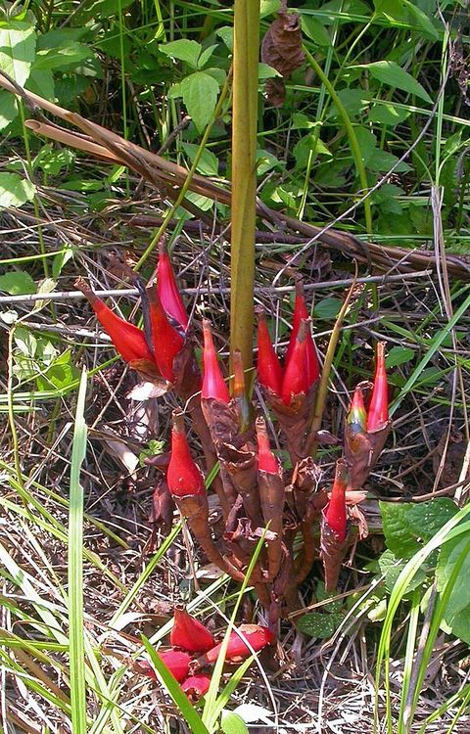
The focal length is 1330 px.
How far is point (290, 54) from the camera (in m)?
0.98
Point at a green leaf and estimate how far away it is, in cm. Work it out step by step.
Location: (395, 77)
Edges: (351, 66), (431, 99)
Size in the image = sqrt((431 - 351)^2 + (99 - 66)^2) = 87 px
True size: about 7.4 cm
Distance = focal length * true size / size in the image = 1330 * 7.4 / 87 = 113.1 cm
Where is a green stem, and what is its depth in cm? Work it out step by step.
Location: (187, 180)
Edges: (136, 270), (228, 76)
Size in the image = sqrt((228 - 136)^2 + (270 - 76)^2) = 215 px
True size: about 17.3 cm
Distance = focal length * true size / size in the image = 1330 * 17.3 / 215 = 107.0 cm
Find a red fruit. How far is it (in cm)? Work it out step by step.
Location: (309, 342)
Edges: (297, 279), (310, 387)
Size in the image = sqrt((310 - 297)^2 + (387 - 279)^2) = 109 px
True size: about 8.1 cm
Distance = focal length * true size / size in the image = 1330 * 8.1 / 109 = 98.8 cm
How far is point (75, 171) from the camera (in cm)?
129.9
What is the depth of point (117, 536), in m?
1.16
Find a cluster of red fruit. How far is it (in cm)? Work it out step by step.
Location: (203, 651)
Edges: (135, 669), (270, 632)
Size in the image = sqrt((270 - 135)^2 + (669 - 632)^2) = 140 px
True size: about 10.8 cm
Distance = focal length * true size / size in the image = 1330 * 10.8 / 140 = 102.6 cm
